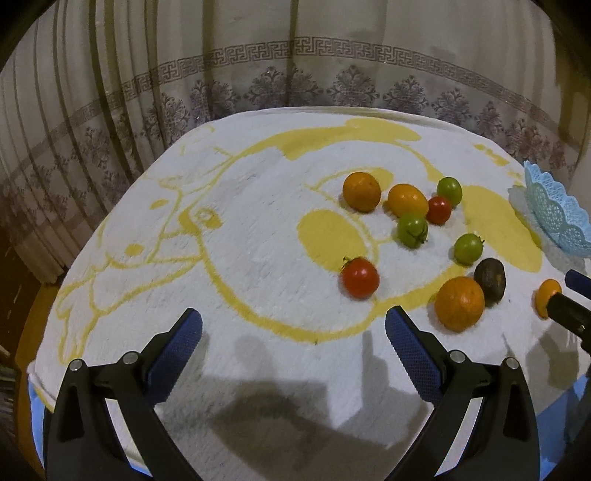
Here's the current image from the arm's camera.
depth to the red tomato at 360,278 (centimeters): 14.4
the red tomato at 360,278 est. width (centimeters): 2.9
